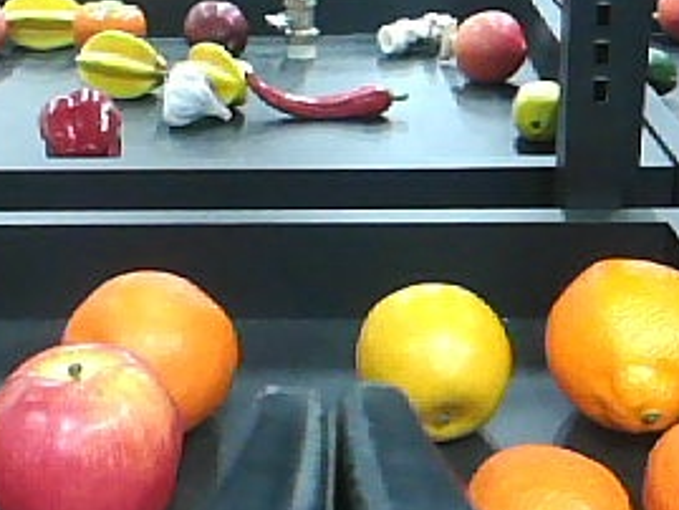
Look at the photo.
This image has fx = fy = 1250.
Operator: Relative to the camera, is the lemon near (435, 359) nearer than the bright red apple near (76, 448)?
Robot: no
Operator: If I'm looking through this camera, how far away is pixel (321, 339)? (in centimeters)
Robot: 80.3 cm
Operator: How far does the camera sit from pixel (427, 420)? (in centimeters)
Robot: 66.8 cm
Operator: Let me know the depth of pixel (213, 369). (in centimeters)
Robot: 67.2 cm
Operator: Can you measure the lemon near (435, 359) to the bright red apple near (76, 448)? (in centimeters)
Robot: 19.0 cm
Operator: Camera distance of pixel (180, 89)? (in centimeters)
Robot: 120.0 cm
